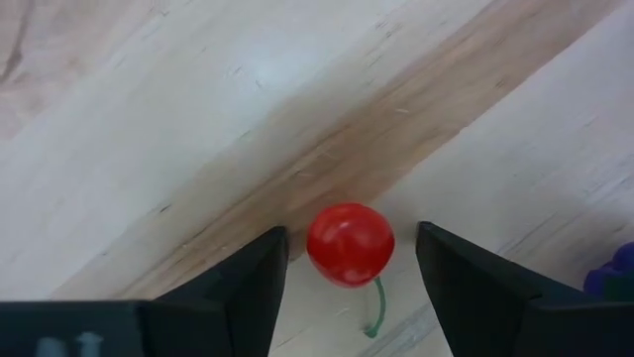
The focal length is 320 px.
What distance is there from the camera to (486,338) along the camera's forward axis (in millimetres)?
68

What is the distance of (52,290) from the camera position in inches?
4.13

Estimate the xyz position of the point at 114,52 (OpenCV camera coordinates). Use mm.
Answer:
(-61, -38, 94)

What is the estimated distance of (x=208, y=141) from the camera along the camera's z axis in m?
0.100

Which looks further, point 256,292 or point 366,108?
point 366,108

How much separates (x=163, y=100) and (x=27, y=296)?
80mm

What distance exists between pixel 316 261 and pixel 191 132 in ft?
0.181

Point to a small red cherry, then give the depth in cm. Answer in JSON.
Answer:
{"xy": [349, 243], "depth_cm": 9.3}

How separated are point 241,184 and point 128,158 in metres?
0.036

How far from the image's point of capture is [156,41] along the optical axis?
0.309 ft

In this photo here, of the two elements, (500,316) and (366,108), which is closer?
(500,316)

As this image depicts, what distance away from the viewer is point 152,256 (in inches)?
4.13

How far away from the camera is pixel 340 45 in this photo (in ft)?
0.319

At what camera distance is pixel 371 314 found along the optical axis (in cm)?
11.3

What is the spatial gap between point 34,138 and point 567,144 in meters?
0.170

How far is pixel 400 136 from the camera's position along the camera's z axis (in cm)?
10.3

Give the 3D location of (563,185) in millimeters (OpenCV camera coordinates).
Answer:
(83, 1, 109)
